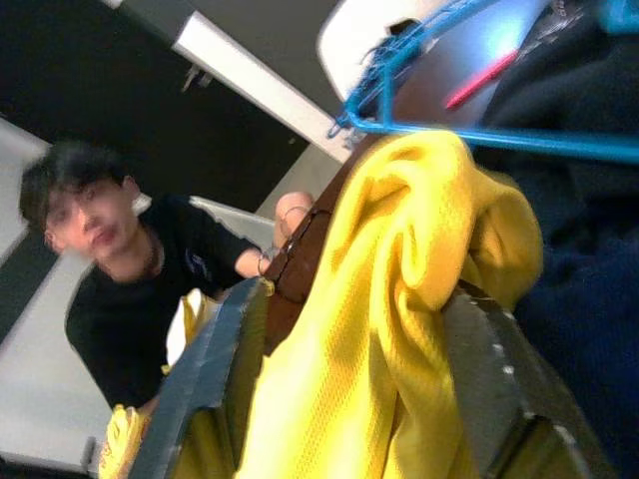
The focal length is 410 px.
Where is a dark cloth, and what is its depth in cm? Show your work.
Location: (118, 321)
Endpoints: (91, 374), (209, 215)
Apparent size = sqrt((209 - 91)^2 + (374 - 215)^2) = 198 px
True size: about 43.0 cm
Distance from the camera = focal length * true size / apparent size = 410 * 43.0 / 198 = 89.0 cm
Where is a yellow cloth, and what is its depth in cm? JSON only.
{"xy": [353, 399], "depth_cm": 11.6}
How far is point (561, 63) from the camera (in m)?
0.173
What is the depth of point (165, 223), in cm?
93.3
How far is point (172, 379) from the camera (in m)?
0.073
